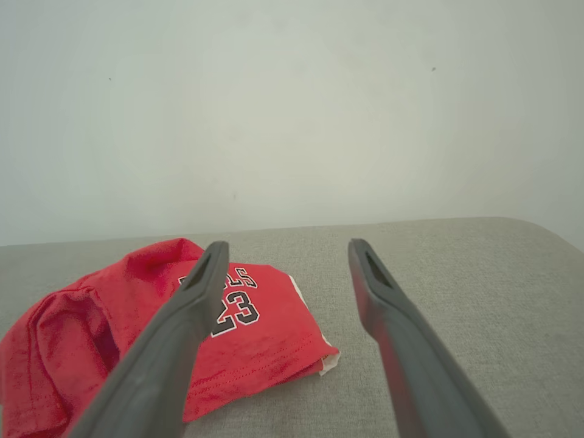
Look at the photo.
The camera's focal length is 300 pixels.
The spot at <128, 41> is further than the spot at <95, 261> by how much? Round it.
12 centimetres
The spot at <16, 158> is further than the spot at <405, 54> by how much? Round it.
14 centimetres
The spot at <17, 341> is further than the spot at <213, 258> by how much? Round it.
6 centimetres
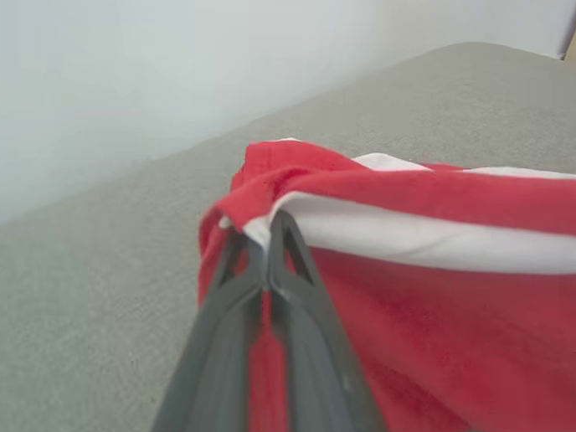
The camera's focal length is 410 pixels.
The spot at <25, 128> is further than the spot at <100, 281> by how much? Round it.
17 centimetres
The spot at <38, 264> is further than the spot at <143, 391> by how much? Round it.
7 centimetres
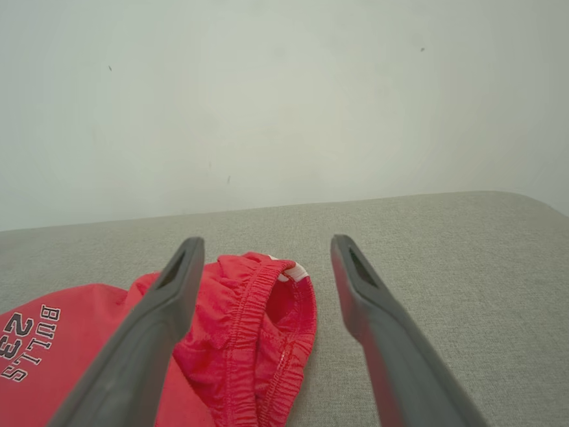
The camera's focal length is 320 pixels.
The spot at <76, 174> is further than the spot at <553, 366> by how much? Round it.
50 centimetres
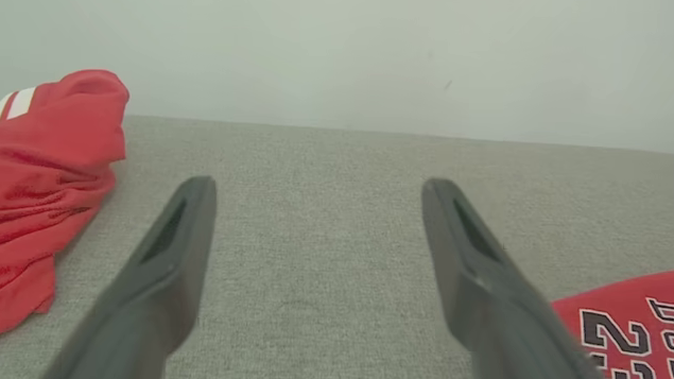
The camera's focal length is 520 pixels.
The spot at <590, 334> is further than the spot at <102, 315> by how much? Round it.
17 centimetres
